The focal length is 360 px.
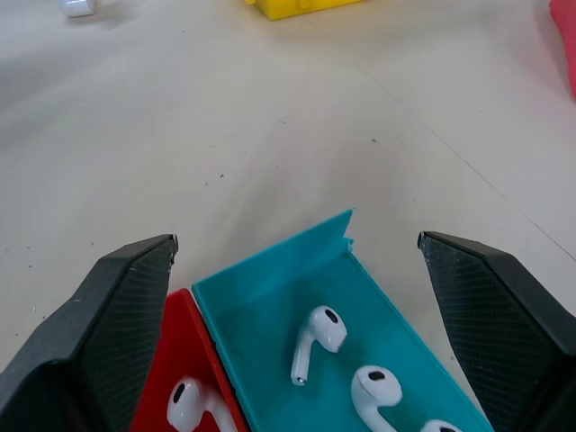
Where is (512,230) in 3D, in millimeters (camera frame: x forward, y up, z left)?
(209, -9, -136)

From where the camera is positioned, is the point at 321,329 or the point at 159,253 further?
the point at 321,329

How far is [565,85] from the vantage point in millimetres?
298

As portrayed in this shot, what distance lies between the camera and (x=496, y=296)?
2.70 inches

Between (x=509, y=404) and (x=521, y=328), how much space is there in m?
0.015

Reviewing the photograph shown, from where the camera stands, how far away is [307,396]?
0.151 metres

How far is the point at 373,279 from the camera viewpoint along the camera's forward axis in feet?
0.606

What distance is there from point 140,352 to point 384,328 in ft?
0.401

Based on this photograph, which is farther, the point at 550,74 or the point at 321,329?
the point at 550,74

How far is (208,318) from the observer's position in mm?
149

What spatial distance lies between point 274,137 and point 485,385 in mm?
210

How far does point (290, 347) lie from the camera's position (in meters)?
0.165

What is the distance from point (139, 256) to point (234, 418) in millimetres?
84

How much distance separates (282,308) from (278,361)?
0.026m

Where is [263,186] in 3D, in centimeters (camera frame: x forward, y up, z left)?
(22.7, 1.8, 1.3)

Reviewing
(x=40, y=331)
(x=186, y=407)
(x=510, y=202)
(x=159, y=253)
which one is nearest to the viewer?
(x=40, y=331)

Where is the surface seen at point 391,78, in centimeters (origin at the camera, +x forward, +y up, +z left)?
(30.2, 11.7, -9.3)

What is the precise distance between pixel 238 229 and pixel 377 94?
0.550 ft

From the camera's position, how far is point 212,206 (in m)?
0.218

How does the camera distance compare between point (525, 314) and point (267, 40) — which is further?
point (267, 40)

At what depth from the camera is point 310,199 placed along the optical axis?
0.221 meters

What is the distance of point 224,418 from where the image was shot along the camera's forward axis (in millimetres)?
132

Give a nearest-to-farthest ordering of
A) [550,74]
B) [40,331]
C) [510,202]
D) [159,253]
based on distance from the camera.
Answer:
[40,331]
[159,253]
[510,202]
[550,74]
